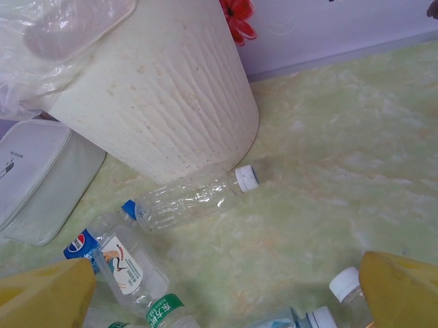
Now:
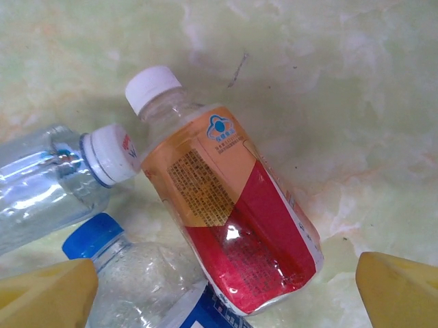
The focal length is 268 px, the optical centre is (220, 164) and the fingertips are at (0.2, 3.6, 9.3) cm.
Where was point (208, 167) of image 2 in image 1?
out of view
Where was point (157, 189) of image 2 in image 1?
out of view
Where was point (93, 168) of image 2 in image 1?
out of view
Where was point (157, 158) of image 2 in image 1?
out of view
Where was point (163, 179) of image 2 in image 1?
out of view
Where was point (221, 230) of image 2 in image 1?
out of view
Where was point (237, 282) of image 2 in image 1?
out of view
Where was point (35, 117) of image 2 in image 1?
[262, 298]
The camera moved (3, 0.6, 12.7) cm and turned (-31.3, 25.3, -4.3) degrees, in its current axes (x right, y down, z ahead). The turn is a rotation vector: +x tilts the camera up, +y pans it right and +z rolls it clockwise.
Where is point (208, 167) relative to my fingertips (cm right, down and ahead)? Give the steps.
Same point in image 1: out of view, so can't triangulate
Depth ≈ 12.1 cm
Right of the camera = (x − centre x) × depth / focal length = (208 − 220) × 12.1 / 268 = -0.5 cm
Down from the camera = (y − centre y) × depth / focal length = (167 − 164) × 12.1 / 268 = 0.1 cm
Offset = (right, down, depth) − fingertips = (-0.5, 0.1, 12.1) − (0.2, 3.6, 9.3) = (-0.7, -3.5, 2.8) cm
Between the fingers? no
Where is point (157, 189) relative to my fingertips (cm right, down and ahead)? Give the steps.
Same point in image 1: out of view, so can't triangulate
Depth ≈ 13.6 cm
Right of the camera = (x − centre x) × depth / focal length = (157 − 220) × 13.6 / 268 = -3.2 cm
Down from the camera = (y − centre y) × depth / focal length = (189 − 164) × 13.6 / 268 = 1.3 cm
Offset = (right, down, depth) − fingertips = (-3.2, 1.3, 13.6) − (0.2, 3.6, 9.3) = (-3.4, -2.3, 4.3) cm
Between the fingers? no
